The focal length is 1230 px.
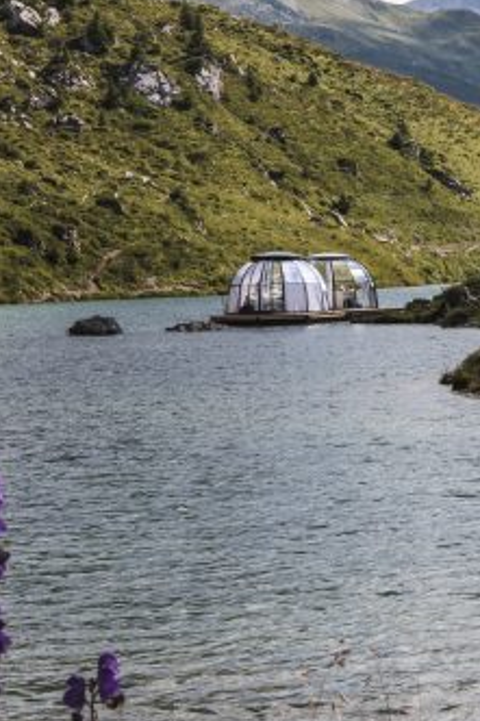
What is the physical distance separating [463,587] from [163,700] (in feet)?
30.1

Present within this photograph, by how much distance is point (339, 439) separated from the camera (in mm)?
50729

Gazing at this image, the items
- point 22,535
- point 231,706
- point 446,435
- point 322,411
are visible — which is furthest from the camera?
point 322,411

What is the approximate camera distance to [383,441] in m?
49.9

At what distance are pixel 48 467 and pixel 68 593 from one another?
59.8 feet

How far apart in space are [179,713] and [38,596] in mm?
8072

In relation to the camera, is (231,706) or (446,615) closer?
(231,706)

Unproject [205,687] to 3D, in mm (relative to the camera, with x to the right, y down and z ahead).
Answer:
(-563, 5293, 19822)

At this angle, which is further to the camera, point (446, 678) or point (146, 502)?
point (146, 502)

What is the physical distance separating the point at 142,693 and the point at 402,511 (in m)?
16.4

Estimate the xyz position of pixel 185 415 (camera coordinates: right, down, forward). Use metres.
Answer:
(-2.67, 2.73, 60.20)

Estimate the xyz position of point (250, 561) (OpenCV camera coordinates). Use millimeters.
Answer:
(253, 4734, 28903)

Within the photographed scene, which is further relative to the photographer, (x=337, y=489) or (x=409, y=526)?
(x=337, y=489)

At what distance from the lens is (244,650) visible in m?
21.7

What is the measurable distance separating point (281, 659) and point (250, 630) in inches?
71.1

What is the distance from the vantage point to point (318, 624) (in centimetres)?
2343

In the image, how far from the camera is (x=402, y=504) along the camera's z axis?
3567 cm

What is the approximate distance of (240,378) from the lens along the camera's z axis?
78.8 meters

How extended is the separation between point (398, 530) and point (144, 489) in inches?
397

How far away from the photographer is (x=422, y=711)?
60.7ft

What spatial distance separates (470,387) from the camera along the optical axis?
69.7 meters

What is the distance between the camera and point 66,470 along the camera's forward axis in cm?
4333

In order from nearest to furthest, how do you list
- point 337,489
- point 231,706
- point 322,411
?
point 231,706 → point 337,489 → point 322,411
